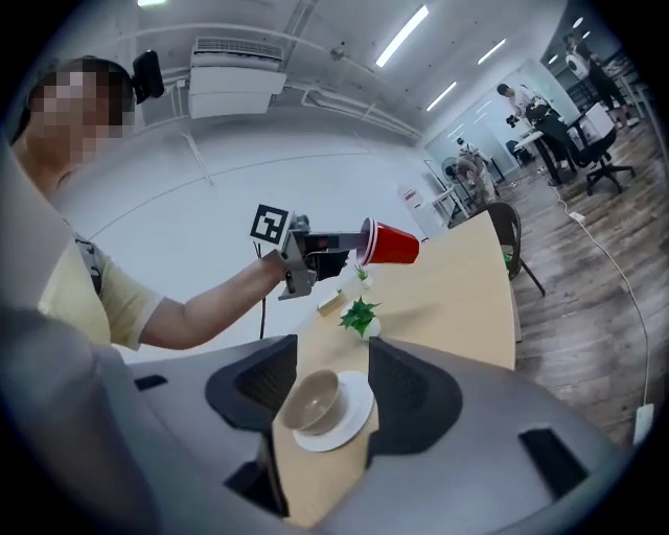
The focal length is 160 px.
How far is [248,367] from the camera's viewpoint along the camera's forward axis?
50 millimetres

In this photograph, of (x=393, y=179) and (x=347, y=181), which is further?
(x=393, y=179)

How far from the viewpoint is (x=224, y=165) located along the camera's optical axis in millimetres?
1160

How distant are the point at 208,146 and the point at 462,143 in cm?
583.2

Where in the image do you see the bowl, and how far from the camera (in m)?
(312, 400), 0.237 m

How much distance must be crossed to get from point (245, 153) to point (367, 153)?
211.8 cm

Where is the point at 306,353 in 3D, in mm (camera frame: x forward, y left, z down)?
(490, 94, 315)

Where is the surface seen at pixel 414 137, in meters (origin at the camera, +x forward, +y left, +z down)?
(4.078, -2.670, -4.158)

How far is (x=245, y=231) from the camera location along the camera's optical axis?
1.058m

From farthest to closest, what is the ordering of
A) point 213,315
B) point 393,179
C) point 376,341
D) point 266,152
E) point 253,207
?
1. point 393,179
2. point 266,152
3. point 253,207
4. point 213,315
5. point 376,341

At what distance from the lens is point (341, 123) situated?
257.4 centimetres

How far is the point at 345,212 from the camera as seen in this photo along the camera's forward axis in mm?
1631

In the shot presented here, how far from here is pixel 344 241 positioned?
0.236 m

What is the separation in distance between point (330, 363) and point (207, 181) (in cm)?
157.5

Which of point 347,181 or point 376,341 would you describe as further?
point 347,181

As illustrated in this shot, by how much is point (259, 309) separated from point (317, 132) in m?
2.629

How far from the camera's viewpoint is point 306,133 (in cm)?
192.9

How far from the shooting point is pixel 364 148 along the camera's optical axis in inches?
98.93
